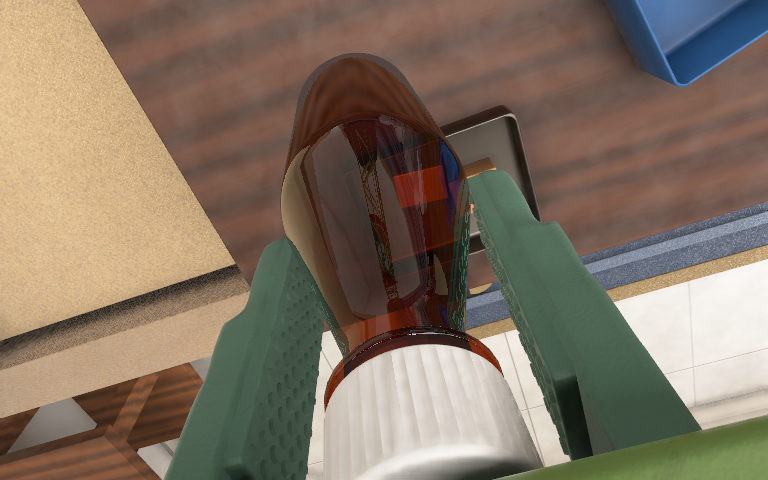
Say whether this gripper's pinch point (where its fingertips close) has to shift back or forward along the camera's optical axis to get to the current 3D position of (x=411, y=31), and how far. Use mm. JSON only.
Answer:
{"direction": "forward", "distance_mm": 316}

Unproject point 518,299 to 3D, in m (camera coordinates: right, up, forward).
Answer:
(0.023, -0.010, 0.084)

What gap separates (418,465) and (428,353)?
1.5cm

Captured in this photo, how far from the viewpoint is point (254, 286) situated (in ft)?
0.39

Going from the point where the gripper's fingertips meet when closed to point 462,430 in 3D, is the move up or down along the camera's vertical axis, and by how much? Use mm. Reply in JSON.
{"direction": "down", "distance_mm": 25}

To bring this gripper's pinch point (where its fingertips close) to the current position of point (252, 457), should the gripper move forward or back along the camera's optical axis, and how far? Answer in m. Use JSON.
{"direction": "back", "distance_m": 0.068}

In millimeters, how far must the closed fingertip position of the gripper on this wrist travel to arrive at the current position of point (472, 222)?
426

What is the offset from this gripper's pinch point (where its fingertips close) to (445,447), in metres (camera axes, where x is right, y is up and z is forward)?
(0.004, -0.026, -0.097)

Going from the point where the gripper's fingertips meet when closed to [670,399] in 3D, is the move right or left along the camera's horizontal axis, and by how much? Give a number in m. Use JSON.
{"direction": "right", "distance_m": 0.032}

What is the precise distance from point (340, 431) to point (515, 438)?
0.02 meters

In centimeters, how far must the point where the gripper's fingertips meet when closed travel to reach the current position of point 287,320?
5.0

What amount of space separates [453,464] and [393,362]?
0.01 m

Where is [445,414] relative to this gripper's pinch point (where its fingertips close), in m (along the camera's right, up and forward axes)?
(0.005, -0.024, -0.093)

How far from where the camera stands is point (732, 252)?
4.916 feet

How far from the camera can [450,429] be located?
51 mm

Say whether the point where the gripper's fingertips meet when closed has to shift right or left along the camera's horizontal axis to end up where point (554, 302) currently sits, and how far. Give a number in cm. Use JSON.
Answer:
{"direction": "right", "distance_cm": 2.5}

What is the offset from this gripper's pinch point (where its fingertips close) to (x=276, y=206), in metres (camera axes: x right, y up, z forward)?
(-0.121, 0.032, 0.402)

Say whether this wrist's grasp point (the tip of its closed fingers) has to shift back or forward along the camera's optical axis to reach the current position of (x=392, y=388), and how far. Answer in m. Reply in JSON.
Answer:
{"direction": "back", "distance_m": 0.089}

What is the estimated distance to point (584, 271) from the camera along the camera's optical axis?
3.29 inches

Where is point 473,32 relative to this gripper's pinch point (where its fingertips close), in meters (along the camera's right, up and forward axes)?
(0.082, 0.188, 0.317)
